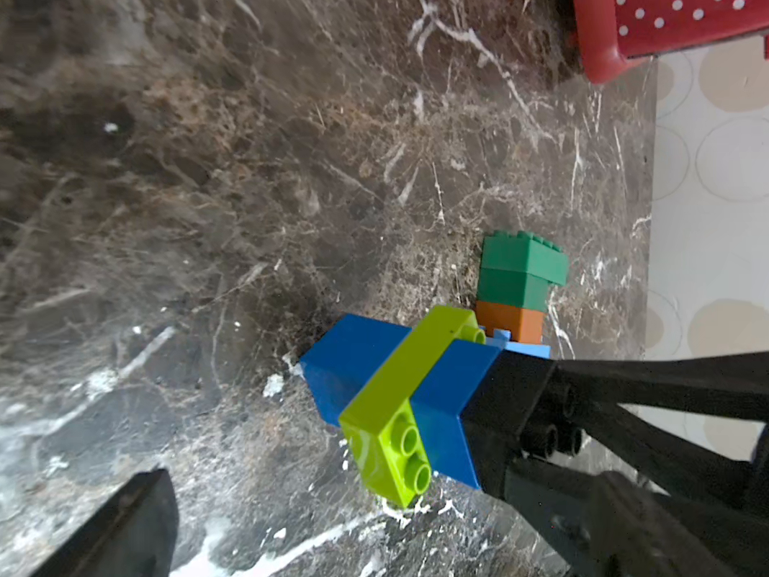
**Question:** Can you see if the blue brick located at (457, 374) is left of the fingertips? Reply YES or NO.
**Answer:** NO

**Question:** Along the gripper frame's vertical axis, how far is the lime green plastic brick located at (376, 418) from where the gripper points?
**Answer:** Go 37 mm down.

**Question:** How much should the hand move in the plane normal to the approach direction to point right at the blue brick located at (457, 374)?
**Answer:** Move 28 mm right and 29 mm down.

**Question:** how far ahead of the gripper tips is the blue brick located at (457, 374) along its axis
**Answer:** It's 63 mm.

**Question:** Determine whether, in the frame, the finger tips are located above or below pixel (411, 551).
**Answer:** The finger tips appear above pixel (411, 551) in the frame.

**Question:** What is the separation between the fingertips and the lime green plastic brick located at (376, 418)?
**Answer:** Close to 64 mm.

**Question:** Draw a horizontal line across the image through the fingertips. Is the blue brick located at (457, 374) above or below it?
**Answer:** In the image, the blue brick located at (457, 374) is above the fingertips.

